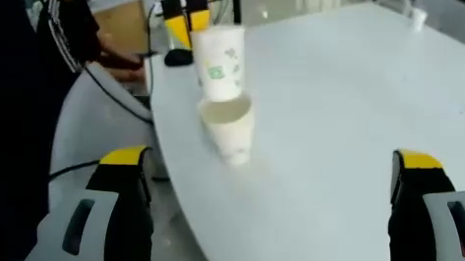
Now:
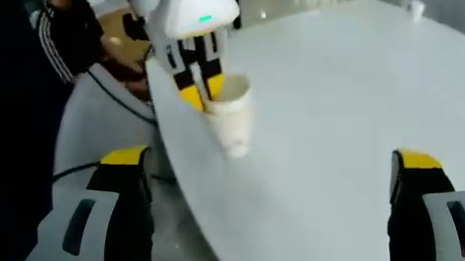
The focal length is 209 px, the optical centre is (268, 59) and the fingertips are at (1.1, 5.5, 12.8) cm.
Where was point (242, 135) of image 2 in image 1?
[244, 143]
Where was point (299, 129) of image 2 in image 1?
[298, 135]
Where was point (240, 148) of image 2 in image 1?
[241, 156]
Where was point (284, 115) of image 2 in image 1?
[284, 121]
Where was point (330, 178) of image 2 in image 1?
[328, 184]
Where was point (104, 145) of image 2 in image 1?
[101, 145]
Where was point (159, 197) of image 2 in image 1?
[157, 198]
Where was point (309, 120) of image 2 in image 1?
[308, 126]
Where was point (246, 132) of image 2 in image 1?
[245, 140]
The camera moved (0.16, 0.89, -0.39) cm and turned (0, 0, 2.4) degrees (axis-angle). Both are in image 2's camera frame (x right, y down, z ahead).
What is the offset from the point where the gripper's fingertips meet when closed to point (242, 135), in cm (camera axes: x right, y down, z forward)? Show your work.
In image 1: (244, 143)
Lens distortion: small
With the camera's turn undone = (244, 143) rotated by (0, 0, -2.4) degrees = (248, 144)
Disparity in y = 144 − 135 = 9 px, too small to triangulate
Depth by eye ≈ 27.1 cm
Right of the camera ≈ -3.6 cm
Down from the camera ≈ 10.3 cm
From the fingertips = (right, down, depth) − fingertips = (-3.6, 10.3, 27.1) − (1.1, 5.5, 12.8) = (-4.7, 4.8, 14.3) cm
Is that point where the fingertips would close? no
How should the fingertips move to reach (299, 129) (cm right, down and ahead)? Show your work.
In image 1: (298, 135)
Lens distortion: small
With the camera's turn undone = (298, 135) rotated by (0, 0, -2.4) degrees = (301, 134)
Disparity in y = 134 − 129 = 5 px, too small to triangulate
Depth by eye ≈ 35.2 cm
Right of the camera ≈ 5.4 cm
Down from the camera ≈ 12.2 cm
From the fingertips = (right, down, depth) − fingertips = (5.4, 12.2, 35.2) − (1.1, 5.5, 12.8) = (4.3, 6.7, 22.4) cm
Is that point where the fingertips would close? no
